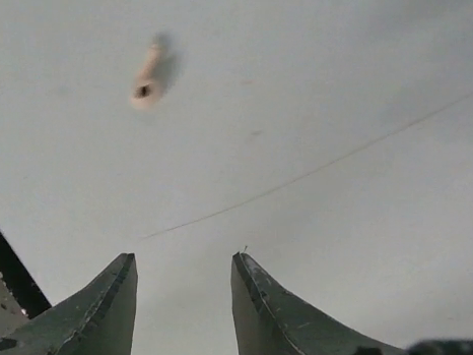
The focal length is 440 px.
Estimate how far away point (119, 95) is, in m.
0.230
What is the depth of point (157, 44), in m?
0.213
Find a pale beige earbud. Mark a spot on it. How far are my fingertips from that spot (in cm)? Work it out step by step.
Where the fingertips would meet: at (183, 261), depth: about 14.9 cm
Pale beige earbud: at (147, 92), depth: about 22.5 cm
Ahead = object depth - fingertip depth = 22.5 - 14.9 = 7.6 cm
Right of the fingertips: about -1.9 cm
Down from the fingertips: about -7.8 cm
Total distance = sqrt(ahead^2 + right^2 + down^2) = sqrt(7.6^2 + (-1.9)^2 + (-7.8)^2) = 11.1 cm
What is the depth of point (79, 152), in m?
0.252
